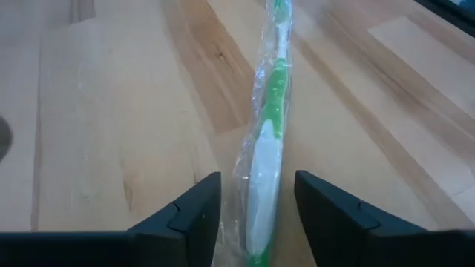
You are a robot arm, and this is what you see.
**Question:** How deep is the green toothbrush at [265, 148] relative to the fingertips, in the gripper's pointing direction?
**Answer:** 0.7 centimeters

